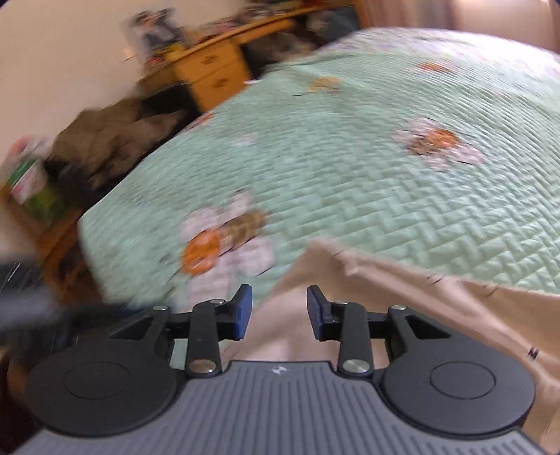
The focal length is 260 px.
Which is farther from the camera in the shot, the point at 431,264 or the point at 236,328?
the point at 431,264

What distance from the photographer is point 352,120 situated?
1.321ft

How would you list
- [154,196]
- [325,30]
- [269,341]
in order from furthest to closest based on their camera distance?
[325,30] → [154,196] → [269,341]

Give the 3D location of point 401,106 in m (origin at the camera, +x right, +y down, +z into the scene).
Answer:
(0.216, -0.218, 0.394)

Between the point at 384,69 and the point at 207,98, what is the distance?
1.067 meters

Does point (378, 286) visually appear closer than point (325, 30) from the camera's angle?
Yes

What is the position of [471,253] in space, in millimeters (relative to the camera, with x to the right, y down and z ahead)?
(167, 22, 182)

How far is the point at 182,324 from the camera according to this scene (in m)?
0.081

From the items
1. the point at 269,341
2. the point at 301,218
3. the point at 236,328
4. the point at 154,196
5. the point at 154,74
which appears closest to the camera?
the point at 236,328

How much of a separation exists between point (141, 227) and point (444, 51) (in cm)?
100.4

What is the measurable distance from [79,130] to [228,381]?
153.2cm

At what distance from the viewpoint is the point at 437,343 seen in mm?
60

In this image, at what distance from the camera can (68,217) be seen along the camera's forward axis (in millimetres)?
1019

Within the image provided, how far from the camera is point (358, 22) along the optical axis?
5.199 feet

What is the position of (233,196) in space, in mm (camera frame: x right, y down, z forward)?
(-63, -44, 355)

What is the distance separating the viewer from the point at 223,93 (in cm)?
137.6

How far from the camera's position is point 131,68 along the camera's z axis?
1.354 meters

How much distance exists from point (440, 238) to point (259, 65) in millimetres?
1917

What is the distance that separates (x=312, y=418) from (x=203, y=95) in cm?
153.3

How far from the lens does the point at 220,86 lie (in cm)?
134.5

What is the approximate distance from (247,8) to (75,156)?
6.453 feet

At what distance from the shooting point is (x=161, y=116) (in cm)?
110.2

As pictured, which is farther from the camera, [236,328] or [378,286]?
[378,286]
